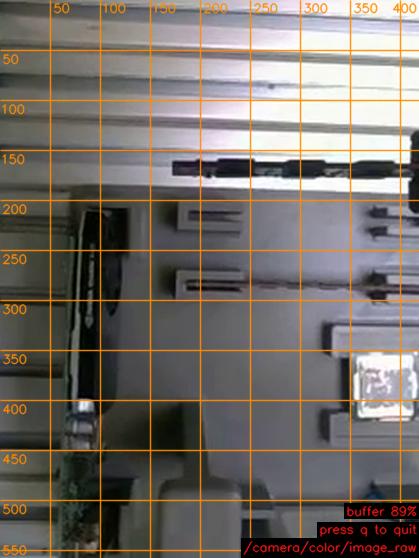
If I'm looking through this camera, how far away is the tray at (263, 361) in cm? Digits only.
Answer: 38.6
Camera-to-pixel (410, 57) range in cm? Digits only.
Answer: 39.0
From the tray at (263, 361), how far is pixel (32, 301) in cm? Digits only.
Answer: 12.9
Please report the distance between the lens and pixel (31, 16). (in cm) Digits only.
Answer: 37.5
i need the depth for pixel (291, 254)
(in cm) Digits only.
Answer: 38.4
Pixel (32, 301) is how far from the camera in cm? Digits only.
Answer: 38.4
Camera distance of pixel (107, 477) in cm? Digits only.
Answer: 38.4
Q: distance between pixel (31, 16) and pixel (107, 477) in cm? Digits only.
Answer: 25.3
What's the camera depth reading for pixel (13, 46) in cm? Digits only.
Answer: 37.5
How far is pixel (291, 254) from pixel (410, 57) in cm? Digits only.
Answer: 13.3
